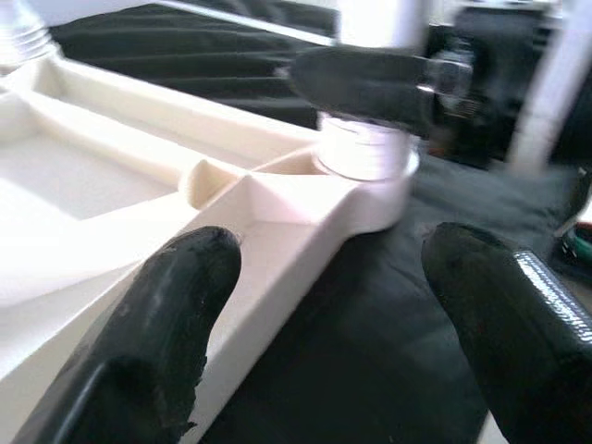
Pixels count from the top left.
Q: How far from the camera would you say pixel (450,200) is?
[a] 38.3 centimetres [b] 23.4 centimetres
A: [b]
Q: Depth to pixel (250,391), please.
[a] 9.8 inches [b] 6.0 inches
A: [b]
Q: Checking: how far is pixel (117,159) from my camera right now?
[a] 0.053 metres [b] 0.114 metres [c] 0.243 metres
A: [c]
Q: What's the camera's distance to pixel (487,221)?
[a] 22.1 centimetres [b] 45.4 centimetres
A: [a]
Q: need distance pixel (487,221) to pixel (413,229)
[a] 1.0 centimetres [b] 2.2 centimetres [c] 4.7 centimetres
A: [c]
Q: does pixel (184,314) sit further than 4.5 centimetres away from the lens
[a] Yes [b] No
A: [a]
